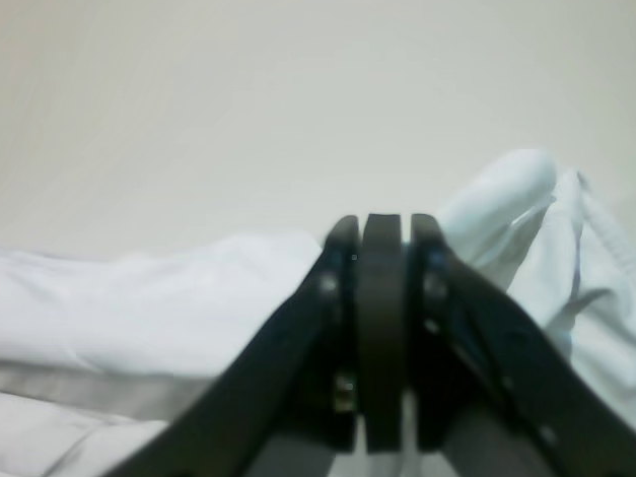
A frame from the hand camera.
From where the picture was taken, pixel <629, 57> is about 0.269 m away.
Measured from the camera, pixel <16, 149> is 0.419 m away.
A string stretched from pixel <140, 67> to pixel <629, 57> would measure 0.302 m.
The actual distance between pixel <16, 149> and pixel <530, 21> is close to 0.337 m.
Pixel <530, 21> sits 0.301 m from the camera.
